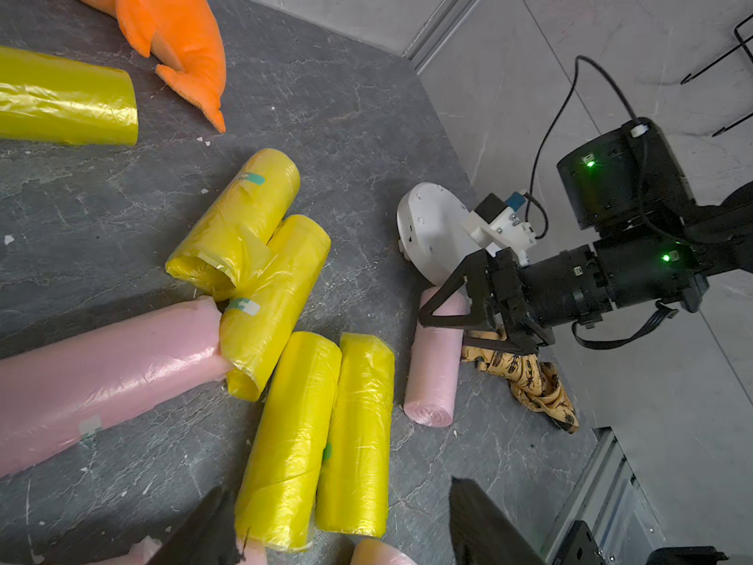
Turned upside down by a half turn, would the image show the orange plush at pixel <169, 27> in its left half? Answer in JSON.
=> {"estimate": "no"}
To slide the pale pink roll at pixel <2, 415> toward the centre of the photo, which side of it should you push on, right or left? Answer in JSON.
=> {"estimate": "left"}
If your eyes travel down the frame, which of the pale pink roll at pixel <2, 415> or the orange plush at pixel <169, 27> is the final one they meet? Answer in JSON.
=> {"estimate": "the pale pink roll"}
When laying out callouts, which side of the pale pink roll at pixel <2, 415>, left or right, is farther from the gripper? Answer in JSON.
=> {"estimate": "left"}
